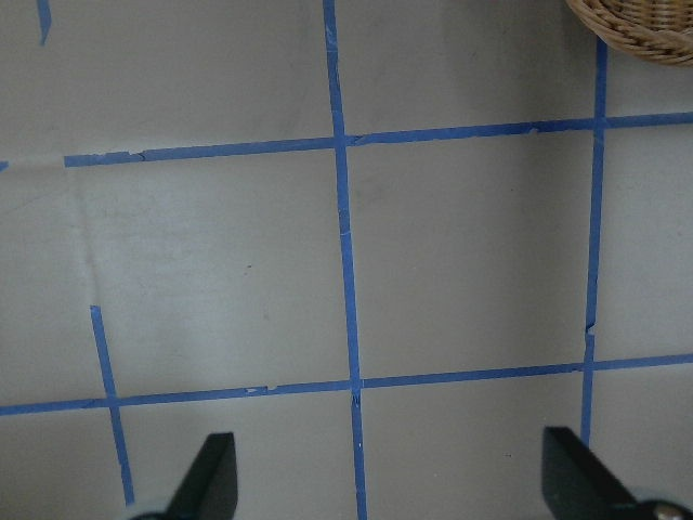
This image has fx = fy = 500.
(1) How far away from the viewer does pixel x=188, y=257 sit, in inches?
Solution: 18.8
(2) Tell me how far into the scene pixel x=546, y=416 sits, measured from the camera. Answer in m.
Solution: 0.524
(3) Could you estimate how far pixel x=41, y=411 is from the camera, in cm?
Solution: 50.9
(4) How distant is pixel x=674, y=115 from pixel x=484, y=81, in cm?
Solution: 17.9
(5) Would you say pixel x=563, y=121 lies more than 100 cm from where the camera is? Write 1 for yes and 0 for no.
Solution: 0
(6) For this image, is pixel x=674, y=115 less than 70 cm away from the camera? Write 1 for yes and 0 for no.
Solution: 1
